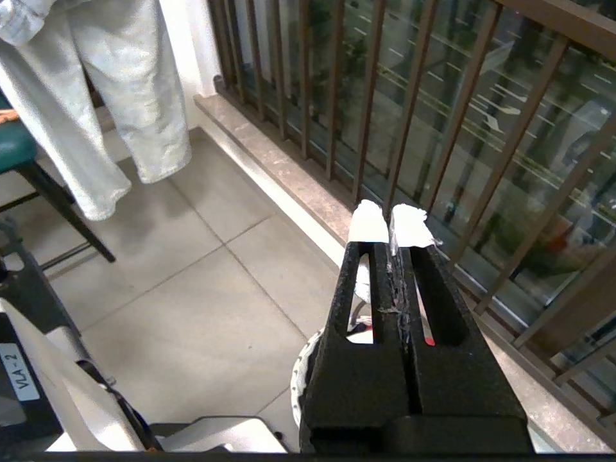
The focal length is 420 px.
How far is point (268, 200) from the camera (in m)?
1.73
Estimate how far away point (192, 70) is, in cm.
163.4
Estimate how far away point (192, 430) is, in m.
1.01
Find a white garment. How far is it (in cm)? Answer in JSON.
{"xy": [106, 34], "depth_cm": 91.7}
